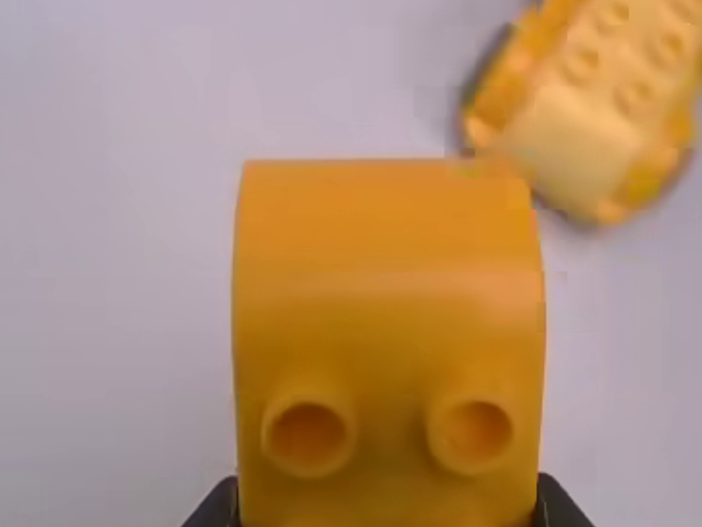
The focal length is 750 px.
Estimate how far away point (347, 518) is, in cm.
7.8
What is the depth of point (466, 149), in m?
0.222
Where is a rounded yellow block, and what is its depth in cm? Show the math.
Position in the image: (387, 279)
Opposite edges: (235, 407), (541, 407)
Apparent size = 541 - 235 = 306 px
True size: about 3.1 cm
Distance = focal length * true size / apparent size = 750 * 3.1 / 306 = 7.6 cm
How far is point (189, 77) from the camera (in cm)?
22.1
